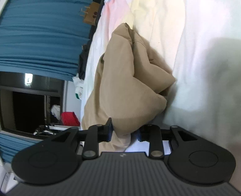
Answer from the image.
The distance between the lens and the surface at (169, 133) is 8.2 cm.
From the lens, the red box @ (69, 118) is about 123.0 cm away.
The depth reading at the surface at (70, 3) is 98.0 cm.
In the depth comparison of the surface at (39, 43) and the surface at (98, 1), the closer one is the surface at (98, 1).
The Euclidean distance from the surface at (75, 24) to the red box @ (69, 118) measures 112.6 cm.
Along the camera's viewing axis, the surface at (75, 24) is 110.4 cm out.
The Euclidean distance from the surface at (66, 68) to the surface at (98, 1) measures 86.6 cm.
